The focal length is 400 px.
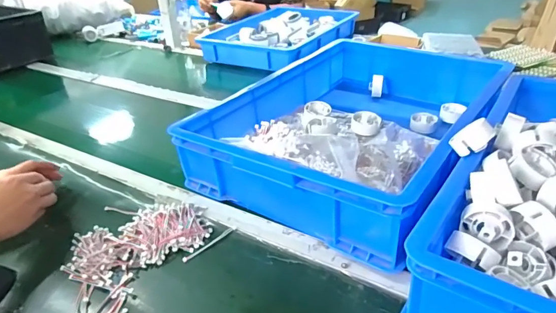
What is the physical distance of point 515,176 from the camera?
486 millimetres

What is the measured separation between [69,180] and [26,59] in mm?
996

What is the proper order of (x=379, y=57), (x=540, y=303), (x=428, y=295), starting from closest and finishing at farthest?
(x=540, y=303), (x=428, y=295), (x=379, y=57)

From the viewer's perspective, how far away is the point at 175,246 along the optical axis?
1.931ft

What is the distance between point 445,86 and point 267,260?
2.095 feet

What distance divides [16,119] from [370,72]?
130.0cm

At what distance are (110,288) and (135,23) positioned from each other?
63.09 inches

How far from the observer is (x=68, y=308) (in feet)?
1.705

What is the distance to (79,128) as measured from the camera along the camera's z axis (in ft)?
6.580

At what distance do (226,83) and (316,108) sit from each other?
0.615 m

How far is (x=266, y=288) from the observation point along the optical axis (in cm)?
52.1

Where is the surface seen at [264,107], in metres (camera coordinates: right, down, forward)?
(-0.027, -0.104, 0.828)

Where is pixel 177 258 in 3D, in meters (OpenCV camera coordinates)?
(-0.146, 0.148, 0.577)

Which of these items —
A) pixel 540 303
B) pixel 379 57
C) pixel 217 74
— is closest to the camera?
pixel 540 303

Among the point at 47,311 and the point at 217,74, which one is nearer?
the point at 47,311

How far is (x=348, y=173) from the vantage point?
1.832 ft

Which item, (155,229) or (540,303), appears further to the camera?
(155,229)

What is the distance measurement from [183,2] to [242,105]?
937 mm

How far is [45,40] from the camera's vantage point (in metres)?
1.499

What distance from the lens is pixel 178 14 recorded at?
1.514 meters

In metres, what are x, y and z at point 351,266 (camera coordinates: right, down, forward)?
(0.099, 0.148, 0.536)

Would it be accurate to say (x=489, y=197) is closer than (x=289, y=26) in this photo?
Yes

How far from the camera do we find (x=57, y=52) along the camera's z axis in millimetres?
1754
